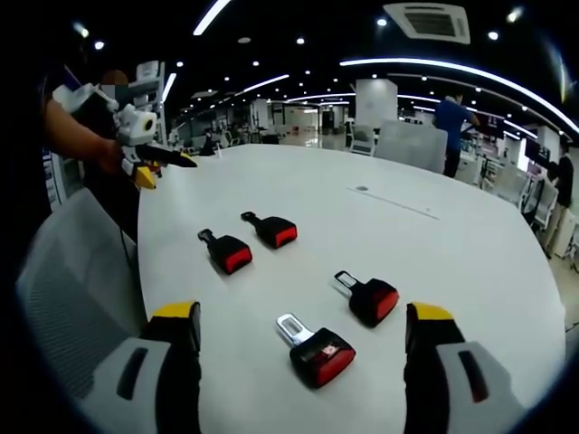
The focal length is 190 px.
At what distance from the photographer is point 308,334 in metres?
0.18

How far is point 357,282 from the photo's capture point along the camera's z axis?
229mm

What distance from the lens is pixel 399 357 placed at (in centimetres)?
14.3

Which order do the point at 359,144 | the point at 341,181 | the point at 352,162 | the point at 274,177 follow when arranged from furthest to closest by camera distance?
the point at 359,144 > the point at 352,162 > the point at 274,177 > the point at 341,181

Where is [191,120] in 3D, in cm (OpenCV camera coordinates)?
(-355.5, -347.3, 512.8)

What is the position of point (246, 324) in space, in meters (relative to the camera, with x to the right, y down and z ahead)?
(-0.057, 0.118, 0.195)

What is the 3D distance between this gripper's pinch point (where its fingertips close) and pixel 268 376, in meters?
0.09

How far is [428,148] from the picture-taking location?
828mm

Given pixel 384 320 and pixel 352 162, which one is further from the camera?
pixel 352 162

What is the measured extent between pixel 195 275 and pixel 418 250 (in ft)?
1.25

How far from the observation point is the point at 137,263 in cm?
29.1

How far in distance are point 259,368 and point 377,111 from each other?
525.7 centimetres

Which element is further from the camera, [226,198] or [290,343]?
[226,198]

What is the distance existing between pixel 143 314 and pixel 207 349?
13.9 cm

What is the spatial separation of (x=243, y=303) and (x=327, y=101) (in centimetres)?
677.2

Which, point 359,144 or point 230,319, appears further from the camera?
point 359,144

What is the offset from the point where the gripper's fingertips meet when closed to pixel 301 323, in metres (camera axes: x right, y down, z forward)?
(0.002, 0.051, 0.069)

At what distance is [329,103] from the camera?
542.7cm

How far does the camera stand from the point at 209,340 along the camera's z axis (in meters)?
0.17

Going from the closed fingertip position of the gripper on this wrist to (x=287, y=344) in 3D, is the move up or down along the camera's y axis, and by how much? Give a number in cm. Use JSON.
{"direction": "down", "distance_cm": 6.7}

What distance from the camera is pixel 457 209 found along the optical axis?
44.1cm

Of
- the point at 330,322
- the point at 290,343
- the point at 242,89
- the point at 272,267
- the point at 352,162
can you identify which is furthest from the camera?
the point at 242,89

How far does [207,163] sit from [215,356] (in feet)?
3.83

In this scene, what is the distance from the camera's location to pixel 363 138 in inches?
104.79

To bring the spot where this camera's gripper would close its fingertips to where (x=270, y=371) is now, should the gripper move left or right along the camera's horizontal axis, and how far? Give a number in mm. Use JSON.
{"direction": "left", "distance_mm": 28}

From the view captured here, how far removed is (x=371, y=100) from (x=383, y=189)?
4.83 metres

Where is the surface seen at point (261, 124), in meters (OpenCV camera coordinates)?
(-1.151, -3.246, 5.650)
